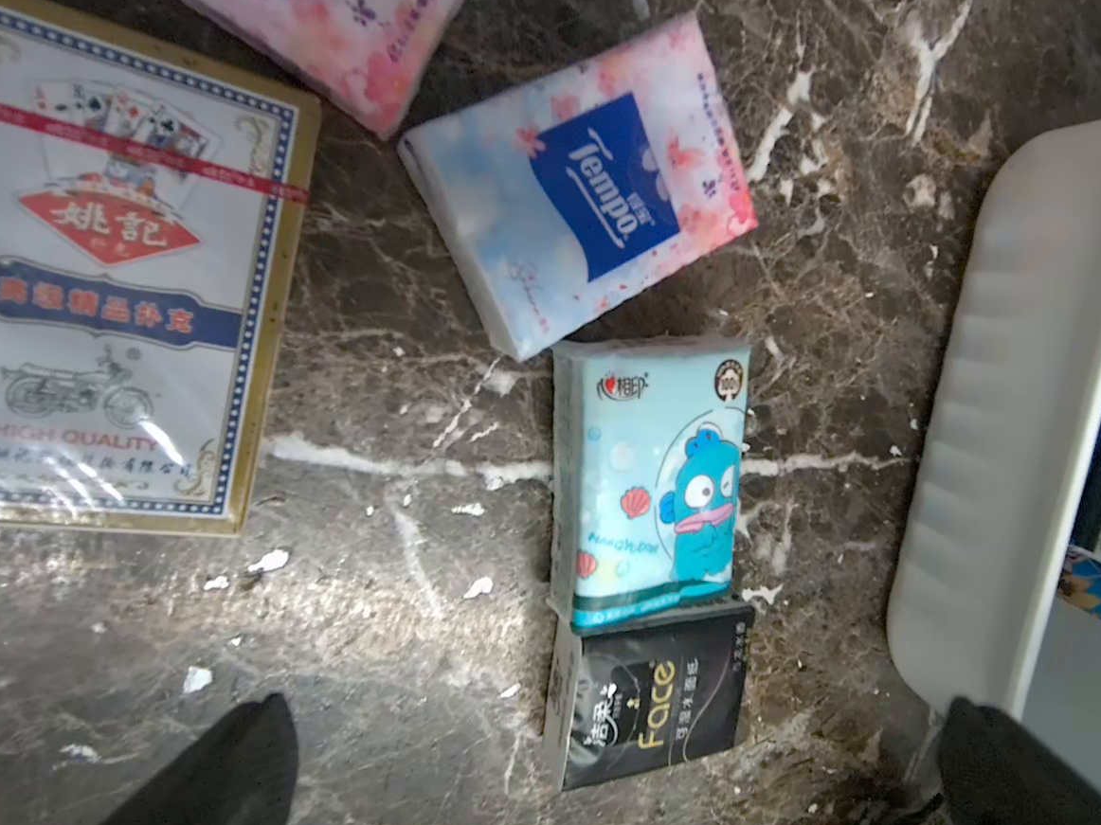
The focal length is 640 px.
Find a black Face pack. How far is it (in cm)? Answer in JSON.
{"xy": [649, 698], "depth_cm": 19.1}
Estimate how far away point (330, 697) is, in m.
0.170
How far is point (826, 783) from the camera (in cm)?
27.2
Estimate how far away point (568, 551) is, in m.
0.173
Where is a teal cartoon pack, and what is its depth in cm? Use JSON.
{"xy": [649, 476], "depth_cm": 16.7}
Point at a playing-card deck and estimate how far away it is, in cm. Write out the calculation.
Position in the image: (81, 257)
Endpoints: (52, 524), (122, 29)
Apparent span = √((122 − 52)² + (524 − 29)²) = 500 px
True span ≈ 8.6 cm
Distance = focal length × true span ÷ apparent span = 640 × 8.6 ÷ 500 = 11.0 cm
